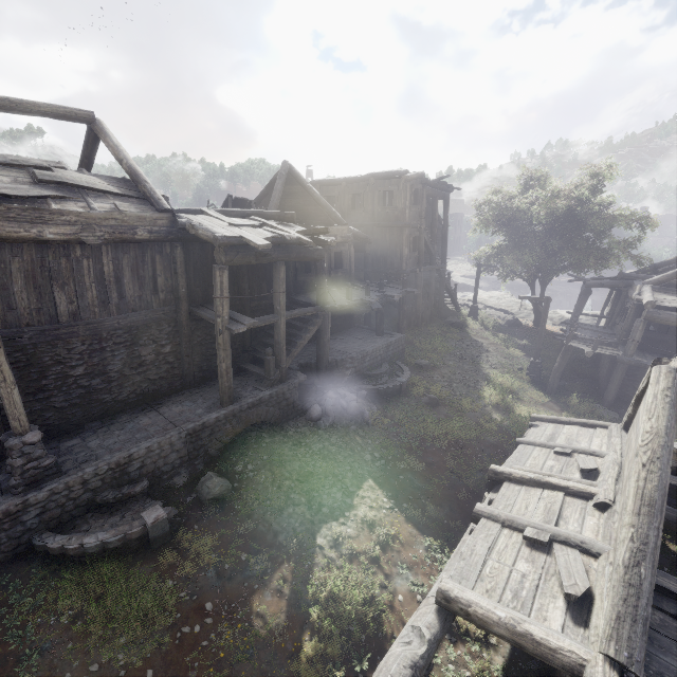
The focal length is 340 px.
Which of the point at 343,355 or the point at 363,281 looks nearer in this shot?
the point at 343,355

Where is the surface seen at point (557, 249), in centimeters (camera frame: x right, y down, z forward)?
(1767, -720, 2725)

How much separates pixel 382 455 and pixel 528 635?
7001mm

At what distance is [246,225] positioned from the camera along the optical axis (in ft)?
35.9

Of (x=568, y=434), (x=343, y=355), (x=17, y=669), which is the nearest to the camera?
(x=17, y=669)

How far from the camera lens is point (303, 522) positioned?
9.00m

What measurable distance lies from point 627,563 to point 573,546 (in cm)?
165

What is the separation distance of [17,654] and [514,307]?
132 ft

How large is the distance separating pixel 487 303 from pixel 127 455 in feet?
121

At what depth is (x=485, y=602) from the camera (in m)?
5.35

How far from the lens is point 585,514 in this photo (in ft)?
23.6

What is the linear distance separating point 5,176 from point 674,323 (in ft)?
79.7

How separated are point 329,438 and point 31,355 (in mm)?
8834

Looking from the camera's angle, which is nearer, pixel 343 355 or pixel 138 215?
pixel 138 215

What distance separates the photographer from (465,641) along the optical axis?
7059 mm

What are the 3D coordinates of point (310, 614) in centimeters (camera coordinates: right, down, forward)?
(-59, 578, 711)

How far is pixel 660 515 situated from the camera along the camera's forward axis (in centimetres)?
514

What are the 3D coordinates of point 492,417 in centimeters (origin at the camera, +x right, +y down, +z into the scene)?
(671, 344, 1476)

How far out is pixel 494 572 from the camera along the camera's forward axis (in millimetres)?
6012

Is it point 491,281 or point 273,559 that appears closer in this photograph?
point 273,559

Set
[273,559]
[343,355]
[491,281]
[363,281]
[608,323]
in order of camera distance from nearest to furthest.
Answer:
[273,559]
[343,355]
[363,281]
[608,323]
[491,281]

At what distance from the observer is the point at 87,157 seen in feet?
42.4

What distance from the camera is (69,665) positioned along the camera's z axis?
5785 millimetres
